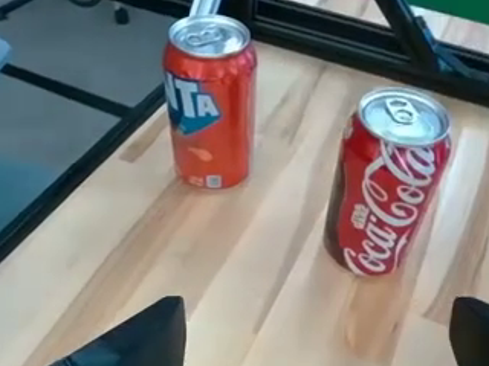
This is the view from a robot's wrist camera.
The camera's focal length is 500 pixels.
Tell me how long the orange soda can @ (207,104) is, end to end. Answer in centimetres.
roughly 12 cm

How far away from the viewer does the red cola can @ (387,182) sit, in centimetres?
roughly 29 cm

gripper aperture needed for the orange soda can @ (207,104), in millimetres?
roughly 60 mm

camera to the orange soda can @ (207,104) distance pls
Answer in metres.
roughly 0.34 m

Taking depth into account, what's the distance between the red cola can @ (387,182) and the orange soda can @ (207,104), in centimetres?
roughly 14 cm

